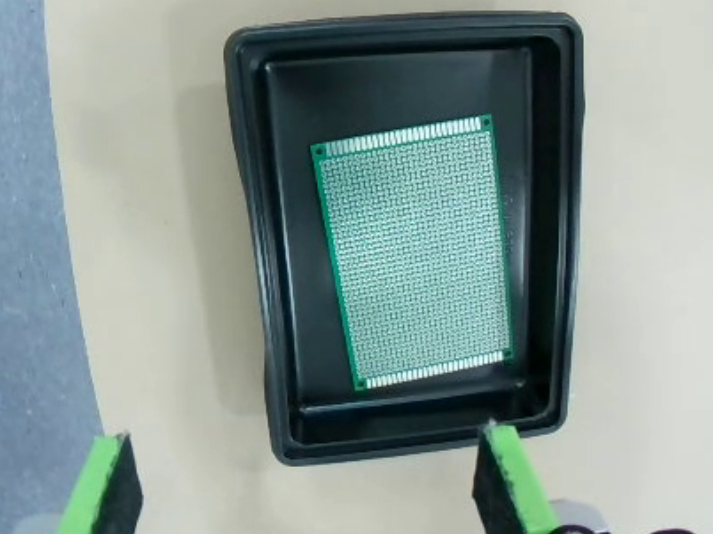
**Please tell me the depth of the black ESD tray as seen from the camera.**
257 mm.

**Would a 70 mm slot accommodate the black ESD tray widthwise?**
No.

